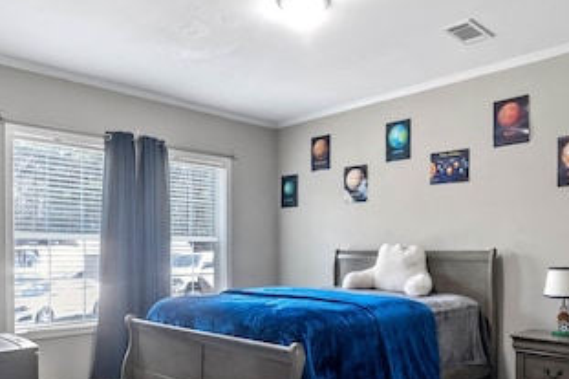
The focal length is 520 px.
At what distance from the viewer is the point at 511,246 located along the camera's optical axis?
12.3ft

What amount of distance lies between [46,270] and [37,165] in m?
0.82

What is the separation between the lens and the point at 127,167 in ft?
14.7

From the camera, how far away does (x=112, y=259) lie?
4327 millimetres

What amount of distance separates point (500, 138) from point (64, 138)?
11.1 ft

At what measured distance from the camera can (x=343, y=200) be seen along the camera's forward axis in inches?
198

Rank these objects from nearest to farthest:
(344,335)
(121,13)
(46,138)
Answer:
(344,335) < (121,13) < (46,138)

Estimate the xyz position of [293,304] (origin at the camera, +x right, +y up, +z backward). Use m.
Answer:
(0.06, -0.68, -2.96)

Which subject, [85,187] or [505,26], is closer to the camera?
[505,26]

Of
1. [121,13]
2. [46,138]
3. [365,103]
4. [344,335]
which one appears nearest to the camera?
[344,335]

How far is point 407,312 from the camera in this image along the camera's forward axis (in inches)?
124

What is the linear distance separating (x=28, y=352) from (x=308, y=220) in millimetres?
3480

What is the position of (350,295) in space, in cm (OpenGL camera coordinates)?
(46, -74, -346)

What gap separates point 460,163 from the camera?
162 inches

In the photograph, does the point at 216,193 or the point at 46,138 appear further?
the point at 216,193

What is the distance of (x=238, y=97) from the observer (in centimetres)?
492

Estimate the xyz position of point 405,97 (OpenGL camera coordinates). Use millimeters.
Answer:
(1068, 777, -4604)

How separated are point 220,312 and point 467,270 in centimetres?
204

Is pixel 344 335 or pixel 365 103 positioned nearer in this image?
pixel 344 335

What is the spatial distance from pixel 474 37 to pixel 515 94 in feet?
2.17

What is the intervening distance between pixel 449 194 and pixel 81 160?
3035mm

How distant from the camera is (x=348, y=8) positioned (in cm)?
312

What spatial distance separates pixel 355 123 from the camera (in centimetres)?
500
